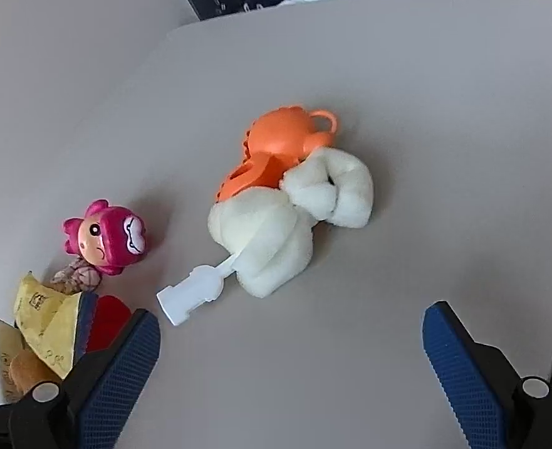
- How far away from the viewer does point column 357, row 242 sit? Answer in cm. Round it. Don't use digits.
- seventeen centimetres
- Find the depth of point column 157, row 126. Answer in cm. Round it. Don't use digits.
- thirty-two centimetres
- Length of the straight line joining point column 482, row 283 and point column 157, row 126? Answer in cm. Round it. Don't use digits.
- twenty-nine centimetres
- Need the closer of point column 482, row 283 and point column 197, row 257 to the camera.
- point column 482, row 283
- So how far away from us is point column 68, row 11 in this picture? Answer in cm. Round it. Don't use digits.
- thirty-seven centimetres
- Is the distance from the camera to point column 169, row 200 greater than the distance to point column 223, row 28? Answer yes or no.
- no
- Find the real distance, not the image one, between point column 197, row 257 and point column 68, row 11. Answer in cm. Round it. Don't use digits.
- thirty-eight centimetres
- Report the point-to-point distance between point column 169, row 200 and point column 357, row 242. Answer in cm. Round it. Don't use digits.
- fourteen centimetres
